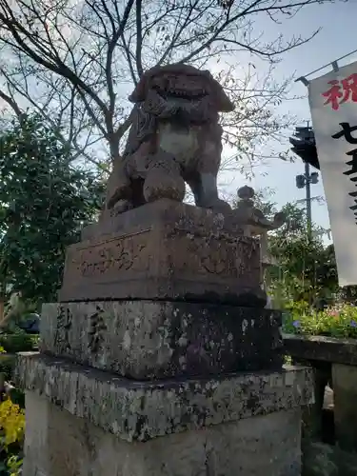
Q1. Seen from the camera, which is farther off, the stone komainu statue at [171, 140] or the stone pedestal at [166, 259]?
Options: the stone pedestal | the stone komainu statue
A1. the stone komainu statue

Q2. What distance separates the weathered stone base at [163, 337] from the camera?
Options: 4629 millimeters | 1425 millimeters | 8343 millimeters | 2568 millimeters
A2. 2568 millimeters

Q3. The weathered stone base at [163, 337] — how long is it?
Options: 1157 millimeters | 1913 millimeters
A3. 1157 millimeters

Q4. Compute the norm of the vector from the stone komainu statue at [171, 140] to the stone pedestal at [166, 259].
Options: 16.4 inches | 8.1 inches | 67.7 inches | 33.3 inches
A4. 33.3 inches

